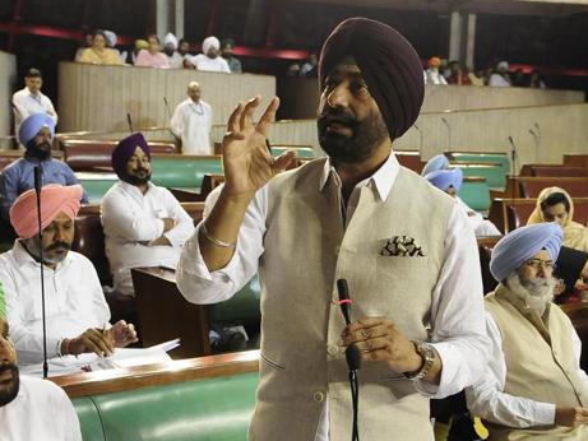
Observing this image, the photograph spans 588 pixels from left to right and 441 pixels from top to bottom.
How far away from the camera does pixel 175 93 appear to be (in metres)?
10.7

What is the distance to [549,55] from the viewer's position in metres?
16.0

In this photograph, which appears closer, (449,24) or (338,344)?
(338,344)

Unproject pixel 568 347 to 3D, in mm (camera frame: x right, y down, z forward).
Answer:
(861, 398, 2645)

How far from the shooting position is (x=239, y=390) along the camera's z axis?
1931mm

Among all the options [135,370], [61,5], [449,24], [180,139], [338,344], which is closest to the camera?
[338,344]

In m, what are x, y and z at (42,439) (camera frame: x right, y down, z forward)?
(-0.48, 0.42, 1.61)

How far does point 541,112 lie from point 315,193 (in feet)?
42.9

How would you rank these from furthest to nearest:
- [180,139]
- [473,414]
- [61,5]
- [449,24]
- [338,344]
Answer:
[449,24] → [61,5] → [180,139] → [473,414] → [338,344]

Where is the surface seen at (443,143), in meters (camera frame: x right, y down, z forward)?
(2.29, -1.18, 12.94)

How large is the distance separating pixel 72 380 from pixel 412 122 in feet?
3.33

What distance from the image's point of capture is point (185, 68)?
1091 cm

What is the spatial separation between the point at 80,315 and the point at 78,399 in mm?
1287

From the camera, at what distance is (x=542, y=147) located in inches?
537

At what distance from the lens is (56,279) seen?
296cm

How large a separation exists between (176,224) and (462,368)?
3463 millimetres

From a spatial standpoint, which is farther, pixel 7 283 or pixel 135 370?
pixel 7 283

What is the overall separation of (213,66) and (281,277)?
1065 cm

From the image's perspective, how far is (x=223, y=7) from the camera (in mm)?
14394

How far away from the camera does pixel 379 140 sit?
1.11 m

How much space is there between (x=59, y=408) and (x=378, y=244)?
844 millimetres

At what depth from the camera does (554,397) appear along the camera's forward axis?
2505 millimetres

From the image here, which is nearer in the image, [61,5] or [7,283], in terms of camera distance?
[7,283]
